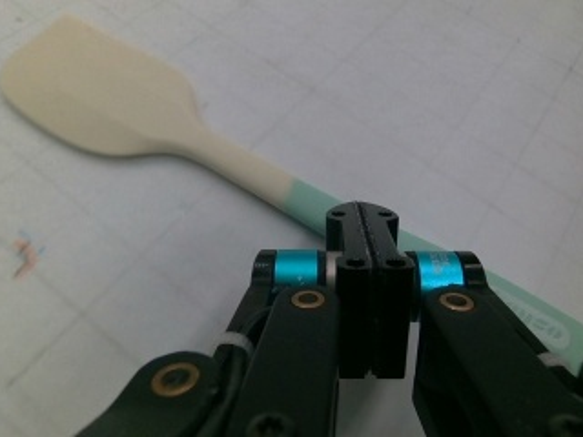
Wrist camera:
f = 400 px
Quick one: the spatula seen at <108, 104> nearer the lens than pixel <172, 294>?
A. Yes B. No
B. No

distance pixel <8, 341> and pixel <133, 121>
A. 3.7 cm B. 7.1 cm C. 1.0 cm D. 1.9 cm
B. 7.1 cm

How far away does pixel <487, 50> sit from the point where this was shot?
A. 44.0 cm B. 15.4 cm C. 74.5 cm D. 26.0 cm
B. 15.4 cm

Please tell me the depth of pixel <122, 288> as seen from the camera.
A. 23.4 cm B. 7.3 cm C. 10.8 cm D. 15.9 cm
C. 10.8 cm

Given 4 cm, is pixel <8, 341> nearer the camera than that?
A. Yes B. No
B. No

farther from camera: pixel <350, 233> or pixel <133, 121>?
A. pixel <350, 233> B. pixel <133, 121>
B. pixel <133, 121>

